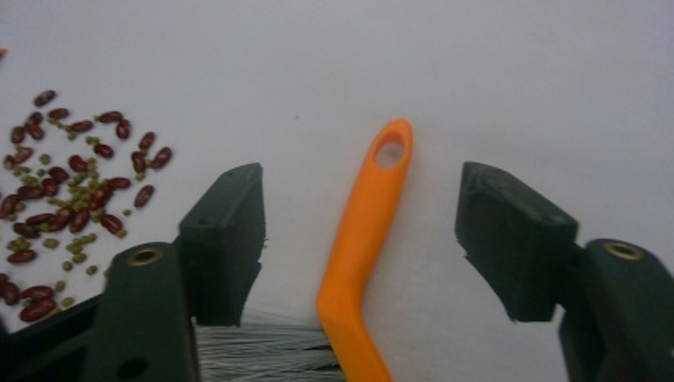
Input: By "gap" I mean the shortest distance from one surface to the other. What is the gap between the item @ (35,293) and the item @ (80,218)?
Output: About 0.030 meters
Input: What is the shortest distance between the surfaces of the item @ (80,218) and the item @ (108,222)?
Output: About 0.011 meters
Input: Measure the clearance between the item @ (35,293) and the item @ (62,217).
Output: About 0.033 meters
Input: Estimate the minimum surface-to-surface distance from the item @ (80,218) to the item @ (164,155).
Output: About 0.043 meters
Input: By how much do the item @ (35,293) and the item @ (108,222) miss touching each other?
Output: About 0.038 meters
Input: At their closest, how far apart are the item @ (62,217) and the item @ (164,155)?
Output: About 0.050 meters
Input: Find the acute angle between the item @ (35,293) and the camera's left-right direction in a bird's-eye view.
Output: About 1°
